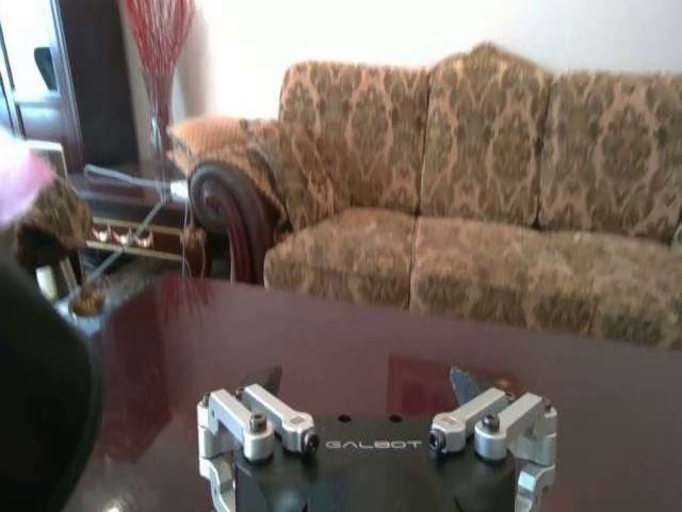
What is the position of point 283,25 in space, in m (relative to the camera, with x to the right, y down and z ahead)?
(-0.344, -0.995, 1.942)

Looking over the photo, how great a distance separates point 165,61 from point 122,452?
1.97 meters

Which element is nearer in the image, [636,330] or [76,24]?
[636,330]

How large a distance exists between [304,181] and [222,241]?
365mm

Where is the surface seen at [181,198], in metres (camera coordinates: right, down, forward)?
(-0.680, -0.195, 1.438)

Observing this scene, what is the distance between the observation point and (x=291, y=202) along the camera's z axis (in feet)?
4.39

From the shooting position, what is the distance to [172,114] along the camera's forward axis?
220.3cm

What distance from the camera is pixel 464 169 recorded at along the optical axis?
160.1cm

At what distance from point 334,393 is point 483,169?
130.4cm

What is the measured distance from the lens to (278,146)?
4.474 ft

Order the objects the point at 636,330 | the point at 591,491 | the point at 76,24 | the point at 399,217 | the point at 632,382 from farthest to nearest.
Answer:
the point at 76,24, the point at 399,217, the point at 636,330, the point at 632,382, the point at 591,491

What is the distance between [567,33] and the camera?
5.519 ft

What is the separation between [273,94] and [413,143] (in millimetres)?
908

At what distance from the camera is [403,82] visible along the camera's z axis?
163.8cm

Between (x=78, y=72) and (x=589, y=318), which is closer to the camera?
(x=589, y=318)

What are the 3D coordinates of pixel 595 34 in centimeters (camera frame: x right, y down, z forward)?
(120.3, -81.7, 166.0)

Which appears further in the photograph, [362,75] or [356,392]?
[362,75]

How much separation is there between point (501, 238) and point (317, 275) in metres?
0.73

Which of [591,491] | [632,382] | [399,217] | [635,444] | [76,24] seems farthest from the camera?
[76,24]

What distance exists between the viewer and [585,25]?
1660 mm

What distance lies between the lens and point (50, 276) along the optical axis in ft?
3.38

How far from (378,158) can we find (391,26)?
597mm

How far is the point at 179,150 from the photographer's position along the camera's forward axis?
1.73 m
